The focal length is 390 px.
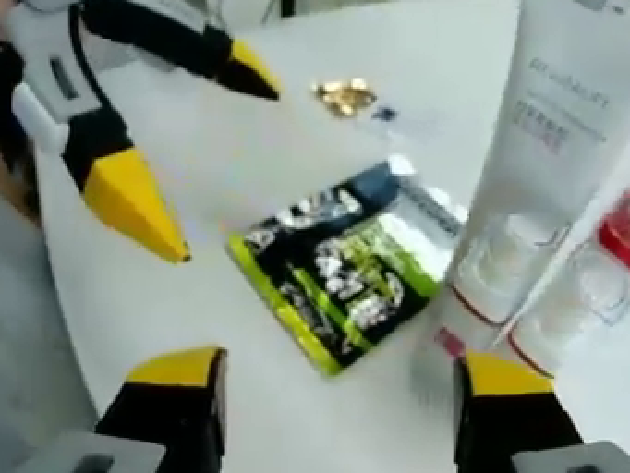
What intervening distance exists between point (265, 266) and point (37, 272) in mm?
179

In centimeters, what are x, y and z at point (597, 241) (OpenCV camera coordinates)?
(10.0, 0.6, 11.4)

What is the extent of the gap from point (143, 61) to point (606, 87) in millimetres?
533

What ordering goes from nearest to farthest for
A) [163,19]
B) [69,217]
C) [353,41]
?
[163,19], [69,217], [353,41]

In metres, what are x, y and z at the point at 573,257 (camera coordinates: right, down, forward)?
(0.084, 0.010, 0.108)

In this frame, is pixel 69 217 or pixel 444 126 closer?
pixel 69 217

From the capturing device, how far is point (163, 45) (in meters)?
0.198

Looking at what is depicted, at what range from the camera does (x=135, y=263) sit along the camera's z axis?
0.827 feet

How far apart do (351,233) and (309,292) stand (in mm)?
56

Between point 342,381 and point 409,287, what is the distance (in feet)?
0.247

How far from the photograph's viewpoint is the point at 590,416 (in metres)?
0.177

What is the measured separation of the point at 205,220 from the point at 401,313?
152 mm

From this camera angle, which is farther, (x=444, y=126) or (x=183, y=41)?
(x=444, y=126)

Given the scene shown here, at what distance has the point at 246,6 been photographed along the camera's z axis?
1764 millimetres

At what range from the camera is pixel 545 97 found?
115 millimetres

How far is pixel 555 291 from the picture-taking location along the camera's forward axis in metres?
0.110

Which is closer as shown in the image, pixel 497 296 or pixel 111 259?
pixel 497 296

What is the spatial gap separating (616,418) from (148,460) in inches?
10.00

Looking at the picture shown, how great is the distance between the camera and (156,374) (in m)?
0.093

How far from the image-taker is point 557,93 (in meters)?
0.111

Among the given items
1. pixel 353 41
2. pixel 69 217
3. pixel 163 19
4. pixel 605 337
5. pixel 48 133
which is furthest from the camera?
pixel 353 41

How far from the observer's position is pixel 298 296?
0.238m

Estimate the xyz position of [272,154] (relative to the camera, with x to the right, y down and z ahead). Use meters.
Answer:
(-0.037, -0.071, 0.333)
